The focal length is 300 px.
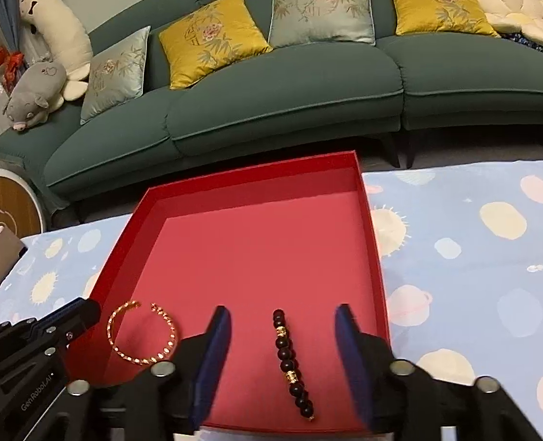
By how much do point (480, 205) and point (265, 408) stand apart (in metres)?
0.265

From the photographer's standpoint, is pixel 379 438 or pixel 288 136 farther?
pixel 288 136

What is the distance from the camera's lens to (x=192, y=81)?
1.029 metres

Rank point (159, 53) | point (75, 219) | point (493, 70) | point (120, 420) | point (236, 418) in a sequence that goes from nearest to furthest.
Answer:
point (120, 420) → point (236, 418) → point (493, 70) → point (159, 53) → point (75, 219)

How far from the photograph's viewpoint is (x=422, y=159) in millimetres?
931

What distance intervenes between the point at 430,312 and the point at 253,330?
134 millimetres

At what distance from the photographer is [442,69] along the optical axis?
0.641 meters

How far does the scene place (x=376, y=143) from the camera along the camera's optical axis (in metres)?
1.073

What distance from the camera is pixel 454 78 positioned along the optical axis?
631 mm

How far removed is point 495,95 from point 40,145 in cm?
172.4

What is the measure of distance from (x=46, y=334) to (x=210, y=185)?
22.8 cm

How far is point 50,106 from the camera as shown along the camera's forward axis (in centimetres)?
103.9

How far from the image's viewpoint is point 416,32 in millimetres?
839

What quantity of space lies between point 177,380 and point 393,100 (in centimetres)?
82.4

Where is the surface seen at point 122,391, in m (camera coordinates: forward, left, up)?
(0.069, 0.045, -0.050)

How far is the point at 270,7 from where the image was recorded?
102.7cm

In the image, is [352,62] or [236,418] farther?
[352,62]

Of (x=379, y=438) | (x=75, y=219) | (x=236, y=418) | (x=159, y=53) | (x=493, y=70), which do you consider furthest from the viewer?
(x=75, y=219)

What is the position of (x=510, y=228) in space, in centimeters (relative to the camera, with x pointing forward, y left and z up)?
(21.1, -22.1, -0.5)

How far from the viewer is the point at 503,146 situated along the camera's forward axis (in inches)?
34.16

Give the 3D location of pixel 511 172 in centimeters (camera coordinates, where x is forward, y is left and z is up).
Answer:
(25.9, -27.7, 5.9)

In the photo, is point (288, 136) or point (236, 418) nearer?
point (236, 418)

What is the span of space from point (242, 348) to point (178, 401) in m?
0.150
